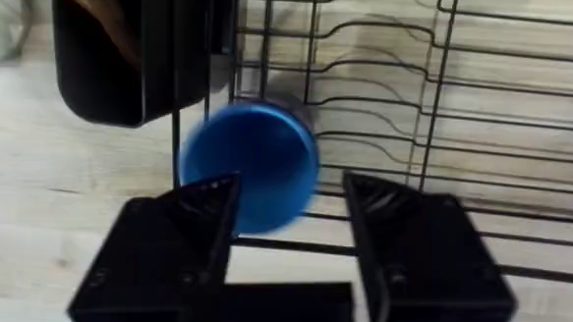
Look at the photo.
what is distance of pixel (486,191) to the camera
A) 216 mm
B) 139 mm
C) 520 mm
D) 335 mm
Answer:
D
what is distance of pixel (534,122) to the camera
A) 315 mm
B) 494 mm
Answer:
A
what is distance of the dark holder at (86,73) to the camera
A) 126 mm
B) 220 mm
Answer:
B
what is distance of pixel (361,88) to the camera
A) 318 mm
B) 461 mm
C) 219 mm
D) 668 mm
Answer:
A
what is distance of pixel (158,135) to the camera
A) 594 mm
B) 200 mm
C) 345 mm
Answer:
C
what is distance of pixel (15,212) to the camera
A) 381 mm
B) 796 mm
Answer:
A
